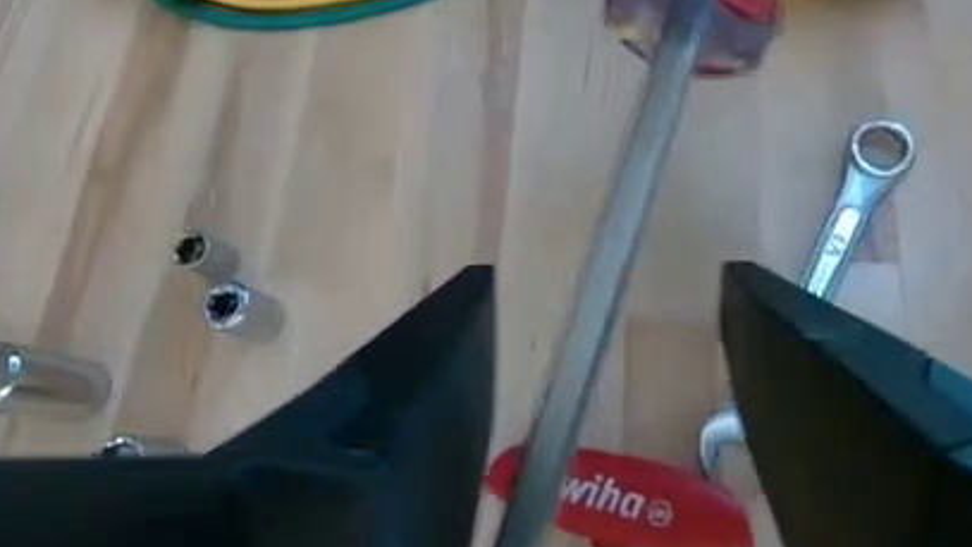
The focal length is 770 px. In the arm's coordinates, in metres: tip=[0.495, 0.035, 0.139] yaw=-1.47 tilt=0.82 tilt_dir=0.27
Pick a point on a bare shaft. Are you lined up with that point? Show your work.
Bare shaft: pixel (636, 185)
Going straight down, the gripper lands at: (616, 294)
Gap right in the image ≈ 0.005 m
Gap up in the image ≈ 0.009 m
Image right, in the arm's axes = (cos(yaw), sin(yaw)) = (cos(-1.47), sin(-1.47)) = (0.101, -0.995)
Image up, in the arm's axes = (-sin(yaw), cos(yaw)) = (0.995, 0.101)
Move = gap right · image right + gap up · image up = 0.005 · (0.101, -0.995) + 0.009 · (0.995, 0.101) = (0.009, -0.004) m
New position = tip + move = (0.495, 0.035) + (0.009, -0.004) = (0.504, 0.031) m
Length of the move = √(0.009² + (-0.004)²) = 0.010 m
Lined up (within 0.02 m)? 0.010 < 0.02, so yes
